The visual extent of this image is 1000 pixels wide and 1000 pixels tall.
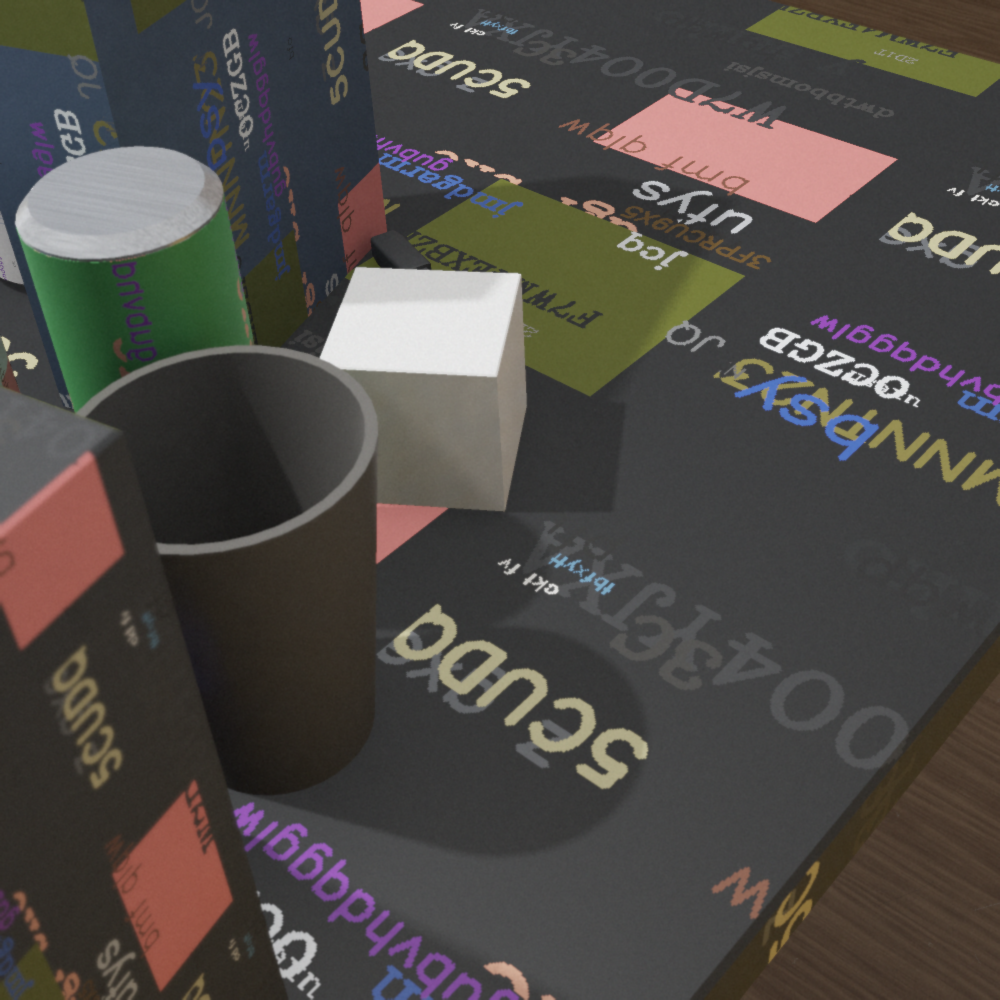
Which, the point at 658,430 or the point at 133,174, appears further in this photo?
the point at 658,430

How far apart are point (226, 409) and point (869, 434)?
0.228 metres

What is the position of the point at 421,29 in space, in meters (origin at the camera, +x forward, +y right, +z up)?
(0.745, -0.042, 0.249)

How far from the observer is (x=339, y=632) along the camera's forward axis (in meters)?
0.346

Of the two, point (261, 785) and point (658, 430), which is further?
point (658, 430)

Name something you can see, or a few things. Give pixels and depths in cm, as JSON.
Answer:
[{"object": "cube", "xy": [437, 380], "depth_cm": 42.8}]

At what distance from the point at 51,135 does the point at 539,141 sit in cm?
27.4

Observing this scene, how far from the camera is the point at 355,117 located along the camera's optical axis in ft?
1.788

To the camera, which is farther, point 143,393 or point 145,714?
point 143,393

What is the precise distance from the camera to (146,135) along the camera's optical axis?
1.408 feet

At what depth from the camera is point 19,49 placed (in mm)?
411

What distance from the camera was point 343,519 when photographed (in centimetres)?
32.1

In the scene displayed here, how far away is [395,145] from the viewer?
65.1cm

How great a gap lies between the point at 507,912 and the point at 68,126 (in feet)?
0.859

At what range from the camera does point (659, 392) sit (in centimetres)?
50.5

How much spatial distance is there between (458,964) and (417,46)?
0.522 meters

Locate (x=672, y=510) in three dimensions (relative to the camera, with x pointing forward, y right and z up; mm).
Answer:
(458, 56, -3)

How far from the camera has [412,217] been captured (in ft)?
1.978
